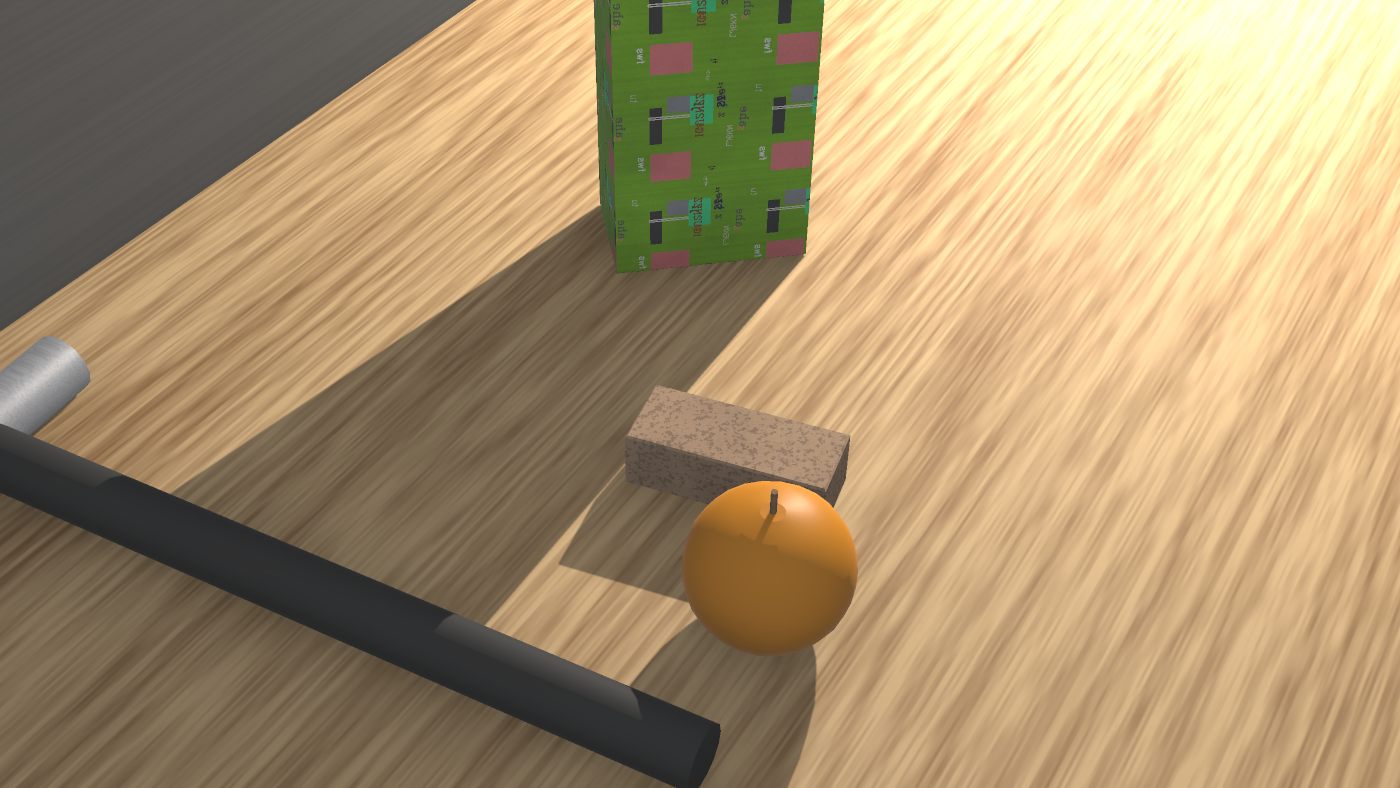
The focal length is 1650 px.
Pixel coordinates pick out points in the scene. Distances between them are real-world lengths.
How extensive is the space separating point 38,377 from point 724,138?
0.992 feet

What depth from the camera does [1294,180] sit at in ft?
2.706

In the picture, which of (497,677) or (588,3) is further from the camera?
(588,3)

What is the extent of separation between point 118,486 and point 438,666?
0.151 metres

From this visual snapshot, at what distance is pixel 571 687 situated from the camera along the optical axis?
0.556 m

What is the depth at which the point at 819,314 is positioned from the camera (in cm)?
74.2

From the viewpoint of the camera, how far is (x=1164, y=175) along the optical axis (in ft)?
2.710

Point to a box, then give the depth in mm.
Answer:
(728, 449), 640 mm

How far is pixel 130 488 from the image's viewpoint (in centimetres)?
62.0

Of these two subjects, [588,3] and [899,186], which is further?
[588,3]

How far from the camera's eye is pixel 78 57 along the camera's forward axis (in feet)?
2.316

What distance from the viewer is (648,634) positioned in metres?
0.605

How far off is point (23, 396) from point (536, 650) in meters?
0.249

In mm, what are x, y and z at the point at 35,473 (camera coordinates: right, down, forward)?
(-253, 30, 628)

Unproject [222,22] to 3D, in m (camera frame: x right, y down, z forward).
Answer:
(-0.224, -0.174, 0.773)

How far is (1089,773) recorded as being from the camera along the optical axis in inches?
22.20

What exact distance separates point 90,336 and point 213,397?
0.239 ft
